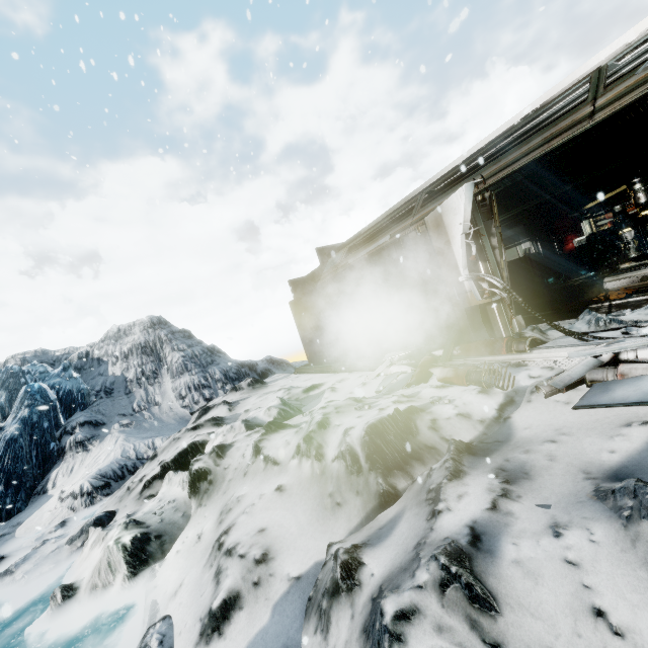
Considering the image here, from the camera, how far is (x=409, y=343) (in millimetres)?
8016

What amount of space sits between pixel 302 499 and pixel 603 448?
9.91 feet

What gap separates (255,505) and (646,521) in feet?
12.2

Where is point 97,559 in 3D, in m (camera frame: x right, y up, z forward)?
(-3.37, -3.51, 4.82)

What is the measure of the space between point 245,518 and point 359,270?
6548mm

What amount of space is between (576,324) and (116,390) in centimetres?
1560

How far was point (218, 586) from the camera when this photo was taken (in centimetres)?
321

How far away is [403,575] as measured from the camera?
2.04 meters

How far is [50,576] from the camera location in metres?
5.48

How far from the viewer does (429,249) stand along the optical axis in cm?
695

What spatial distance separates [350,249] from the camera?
11.7 metres

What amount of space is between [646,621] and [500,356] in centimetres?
419

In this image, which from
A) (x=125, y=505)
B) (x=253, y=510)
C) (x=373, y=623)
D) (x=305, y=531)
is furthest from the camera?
(x=125, y=505)

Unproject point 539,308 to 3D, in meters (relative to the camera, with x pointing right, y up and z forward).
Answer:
(7.31, 0.53, 11.01)

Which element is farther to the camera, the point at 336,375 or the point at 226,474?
the point at 336,375

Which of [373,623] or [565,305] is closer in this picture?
[373,623]

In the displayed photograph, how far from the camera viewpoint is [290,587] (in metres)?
2.94

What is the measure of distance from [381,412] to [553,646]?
9.12ft

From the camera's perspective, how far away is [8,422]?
441 inches

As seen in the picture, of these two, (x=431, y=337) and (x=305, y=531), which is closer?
(x=305, y=531)

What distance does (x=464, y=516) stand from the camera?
227 cm

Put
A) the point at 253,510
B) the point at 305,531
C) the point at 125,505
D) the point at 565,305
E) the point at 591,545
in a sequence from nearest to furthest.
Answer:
the point at 591,545
the point at 305,531
the point at 253,510
the point at 125,505
the point at 565,305

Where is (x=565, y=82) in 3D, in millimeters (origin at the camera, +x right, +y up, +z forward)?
(4885, 4885, 6555)
